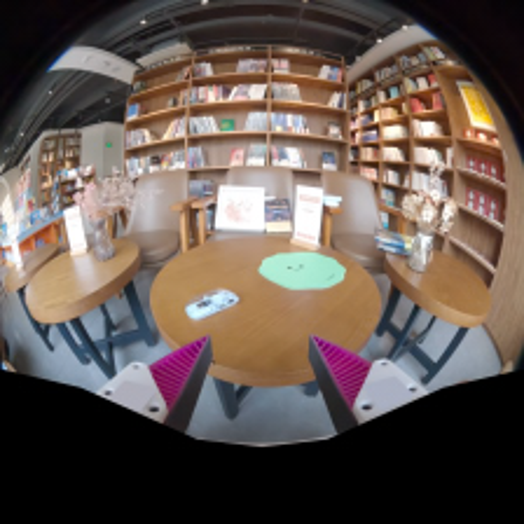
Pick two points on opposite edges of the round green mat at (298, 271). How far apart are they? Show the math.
Actual size ≈ 24.5 cm
Opposite edges: (260, 271), (345, 271)
Size in pixels = 345 − 260 = 85 px
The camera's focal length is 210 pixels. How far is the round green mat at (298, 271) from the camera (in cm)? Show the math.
Distance from the camera = focal length × actual size / size in pixels = 210 × 24.5 / 85 = 60.5 cm
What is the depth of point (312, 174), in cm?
227.6
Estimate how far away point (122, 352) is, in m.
0.763
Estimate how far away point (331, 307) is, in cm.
41.3
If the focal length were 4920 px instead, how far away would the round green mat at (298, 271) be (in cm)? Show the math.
Distance from the camera = focal length × actual size / size in pixels = 4920 × 24.5 / 85 = 1418.1 cm
